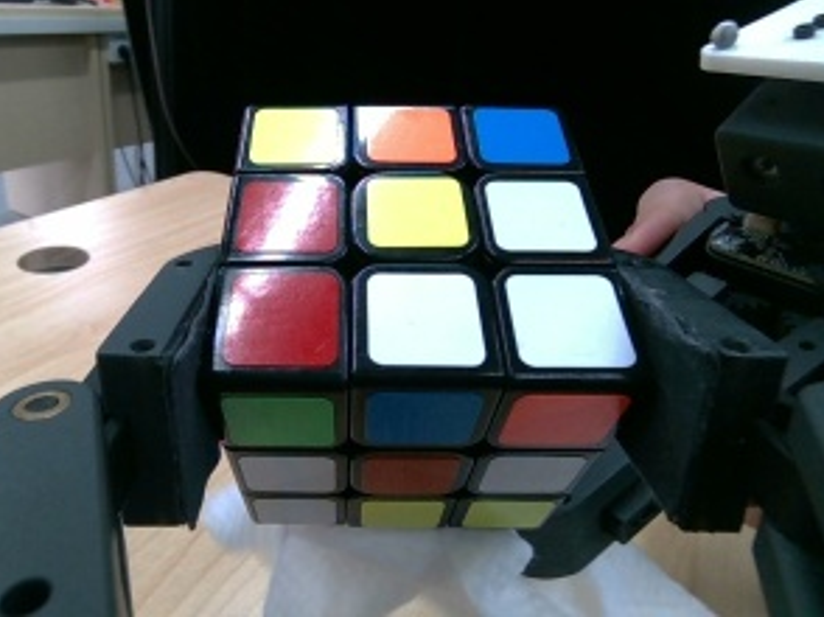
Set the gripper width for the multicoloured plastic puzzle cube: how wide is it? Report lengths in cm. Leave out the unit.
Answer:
5.6
